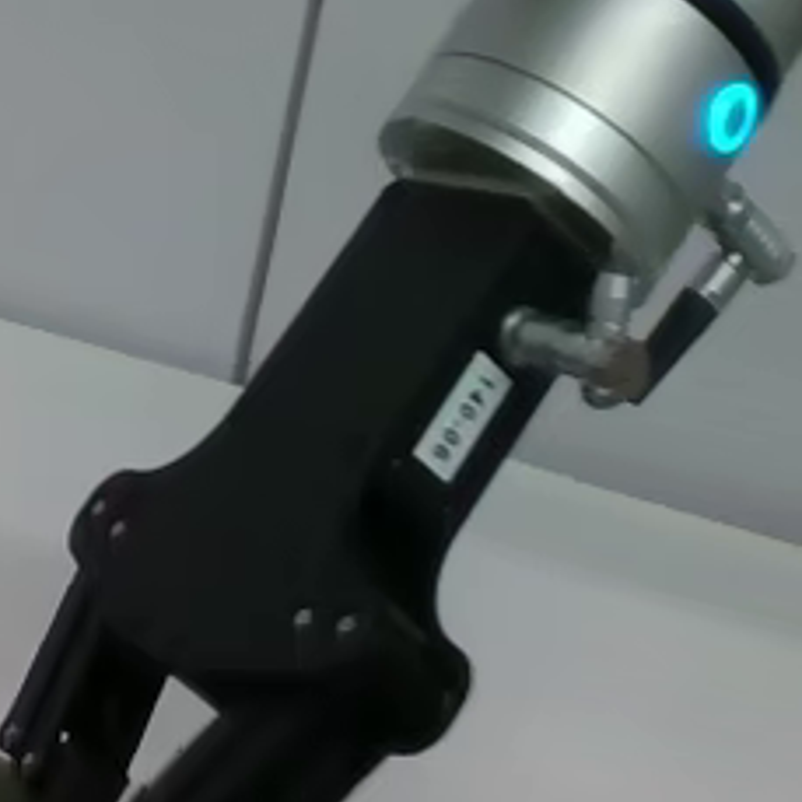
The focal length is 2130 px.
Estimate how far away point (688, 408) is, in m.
0.785
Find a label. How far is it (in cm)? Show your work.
Position in the image: (478, 393)
Opposite edges: (431, 468), (496, 365)
Apparent span = √((496 − 431)² + (468 − 365)²) = 122 px
Physical span ≈ 2.2 cm
Distance = focal length × physical span / apparent span = 2130 × 2.2 / 122 = 38.4 cm
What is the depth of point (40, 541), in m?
0.639
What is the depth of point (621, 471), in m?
0.793
